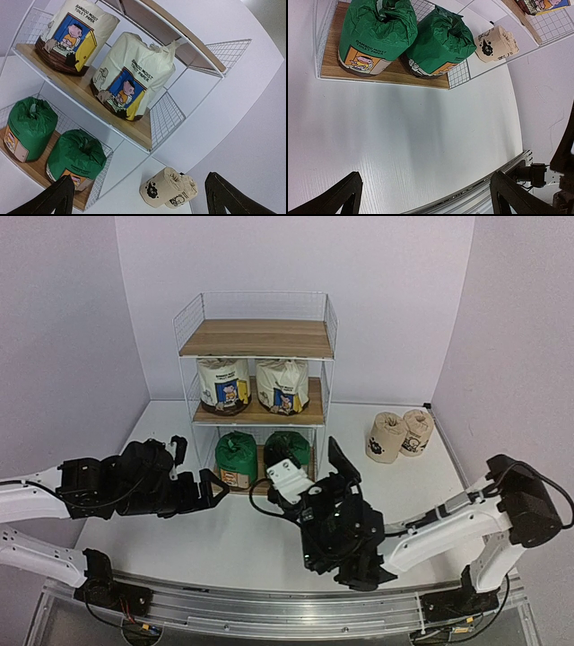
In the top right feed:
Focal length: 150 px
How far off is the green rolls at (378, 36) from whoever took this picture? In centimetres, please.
16.3 centimetres
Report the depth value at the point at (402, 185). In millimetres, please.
263 millimetres
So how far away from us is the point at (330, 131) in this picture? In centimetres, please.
21.4 centimetres
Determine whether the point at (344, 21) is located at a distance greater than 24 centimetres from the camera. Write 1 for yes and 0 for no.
0
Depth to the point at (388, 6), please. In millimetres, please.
173 millimetres
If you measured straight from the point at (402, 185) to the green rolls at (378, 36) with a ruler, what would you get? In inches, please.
10.2 inches
